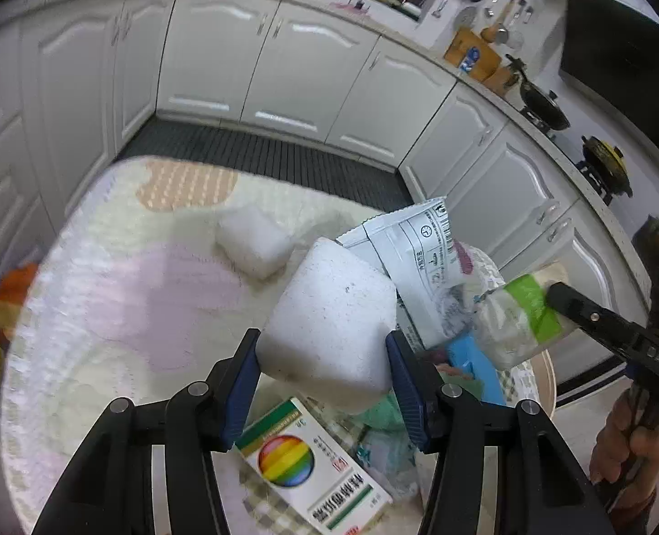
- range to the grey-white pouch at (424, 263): 18 cm
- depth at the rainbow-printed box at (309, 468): 13 cm
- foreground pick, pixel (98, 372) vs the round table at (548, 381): pixel (98, 372)
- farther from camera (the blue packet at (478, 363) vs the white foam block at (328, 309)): the blue packet
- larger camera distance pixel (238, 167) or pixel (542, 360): pixel (238, 167)
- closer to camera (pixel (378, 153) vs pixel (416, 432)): pixel (416, 432)
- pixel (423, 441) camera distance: 6 cm
